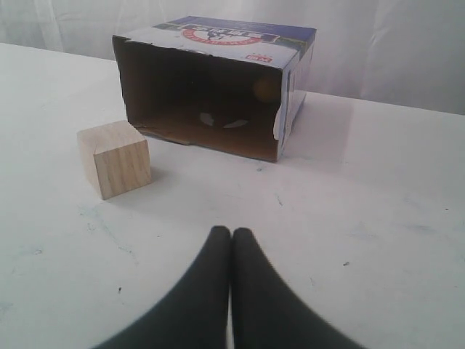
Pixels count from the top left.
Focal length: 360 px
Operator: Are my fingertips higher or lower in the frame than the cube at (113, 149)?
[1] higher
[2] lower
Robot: 2
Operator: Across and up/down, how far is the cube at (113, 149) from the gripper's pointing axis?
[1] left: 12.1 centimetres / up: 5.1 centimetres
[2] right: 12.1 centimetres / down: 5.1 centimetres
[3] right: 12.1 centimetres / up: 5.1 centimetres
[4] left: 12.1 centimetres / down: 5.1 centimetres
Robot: 4
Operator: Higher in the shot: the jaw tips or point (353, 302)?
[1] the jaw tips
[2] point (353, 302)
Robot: 1
